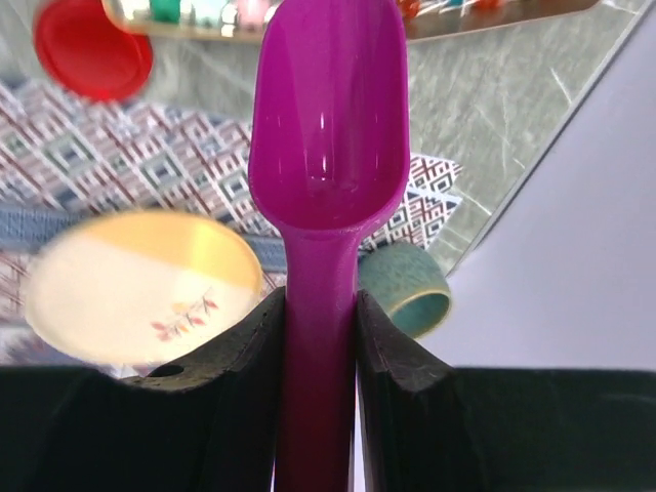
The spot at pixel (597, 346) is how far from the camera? ~411 mm
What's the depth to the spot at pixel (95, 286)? ~361 mm
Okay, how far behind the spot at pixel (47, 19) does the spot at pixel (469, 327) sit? ~326 mm
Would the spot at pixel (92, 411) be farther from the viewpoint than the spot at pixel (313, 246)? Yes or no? no
